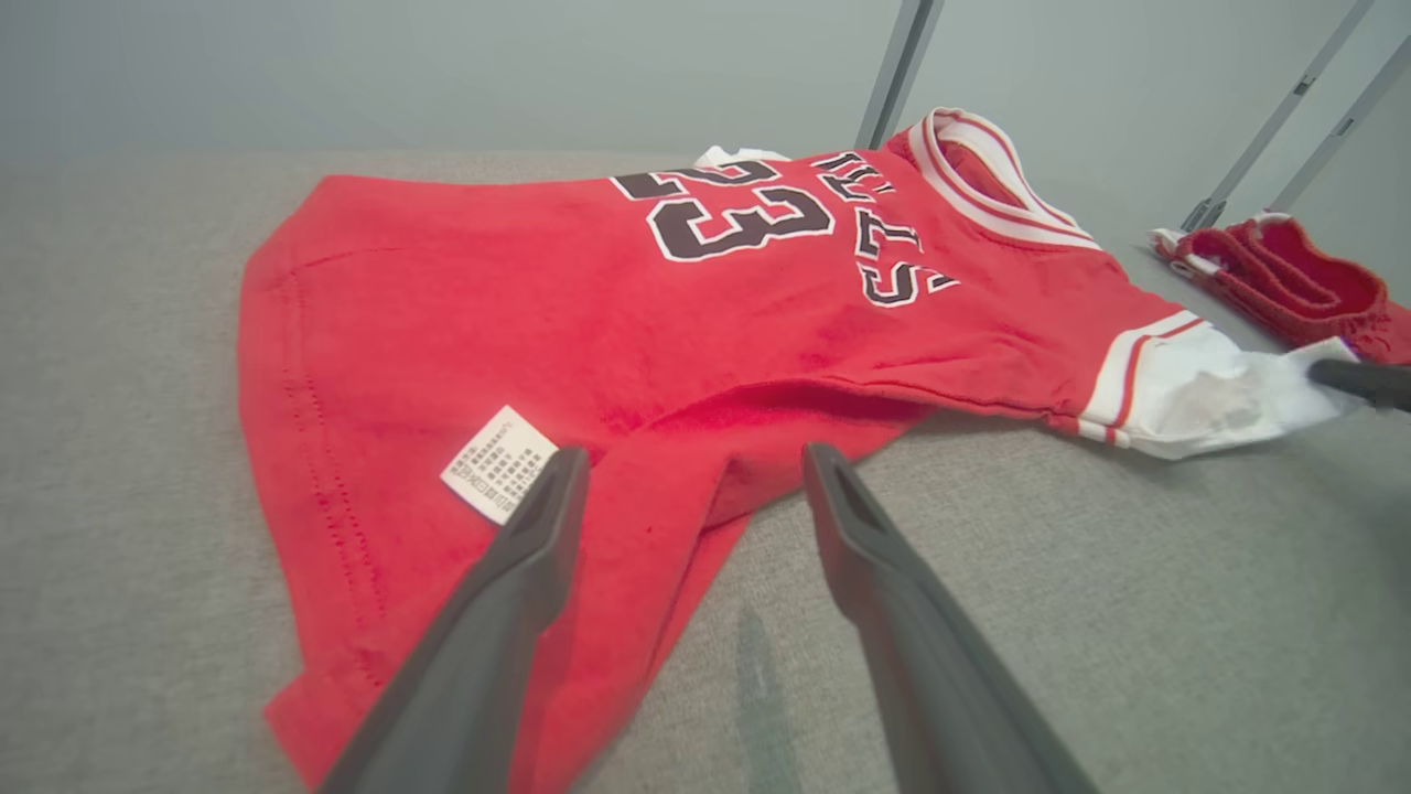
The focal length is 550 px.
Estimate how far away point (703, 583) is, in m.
0.14
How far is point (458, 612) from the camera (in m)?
0.07
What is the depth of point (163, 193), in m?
0.24
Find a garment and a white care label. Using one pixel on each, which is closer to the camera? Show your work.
Garment: at (712, 315), depth ≈ 19.6 cm
White care label: at (492, 472), depth ≈ 14.3 cm
Compare the depths: 14.3 < 19.6
Closer to the camera: white care label
